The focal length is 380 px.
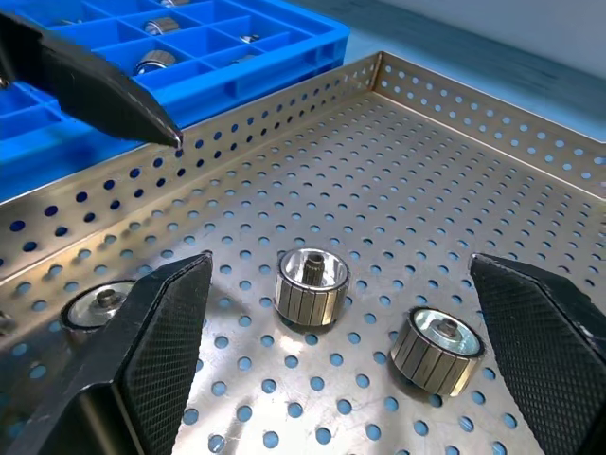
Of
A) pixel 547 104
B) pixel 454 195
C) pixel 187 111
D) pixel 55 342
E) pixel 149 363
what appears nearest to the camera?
pixel 149 363

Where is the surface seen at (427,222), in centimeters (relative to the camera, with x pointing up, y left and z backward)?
(0.4, -9.0, -25.6)

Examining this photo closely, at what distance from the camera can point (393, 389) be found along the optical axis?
0.174 metres

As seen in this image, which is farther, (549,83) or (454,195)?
(549,83)

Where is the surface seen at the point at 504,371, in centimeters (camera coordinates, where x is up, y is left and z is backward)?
(-3.3, -4.8, -8.5)

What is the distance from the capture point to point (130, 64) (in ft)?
0.967

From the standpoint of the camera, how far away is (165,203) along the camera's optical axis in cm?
23.0

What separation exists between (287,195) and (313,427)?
0.144 metres

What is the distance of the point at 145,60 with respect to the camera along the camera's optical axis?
10.92 inches

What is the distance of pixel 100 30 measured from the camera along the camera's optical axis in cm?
31.7

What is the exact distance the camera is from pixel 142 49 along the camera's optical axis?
0.984 feet

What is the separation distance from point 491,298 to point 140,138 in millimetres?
125

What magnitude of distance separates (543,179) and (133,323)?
0.354m

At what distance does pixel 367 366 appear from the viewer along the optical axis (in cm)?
18.0

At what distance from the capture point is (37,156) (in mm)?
163

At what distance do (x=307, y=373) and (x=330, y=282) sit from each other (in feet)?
0.144

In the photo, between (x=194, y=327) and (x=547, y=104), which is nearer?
(x=194, y=327)

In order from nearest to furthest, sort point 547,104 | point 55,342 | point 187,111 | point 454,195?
point 55,342 < point 187,111 < point 454,195 < point 547,104

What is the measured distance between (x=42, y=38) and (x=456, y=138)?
1.063 feet

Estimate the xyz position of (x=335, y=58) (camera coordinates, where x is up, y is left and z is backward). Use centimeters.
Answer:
(15.0, -3.5, -32.8)

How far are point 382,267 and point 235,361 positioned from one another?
0.101 meters

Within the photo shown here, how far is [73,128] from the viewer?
0.570 feet
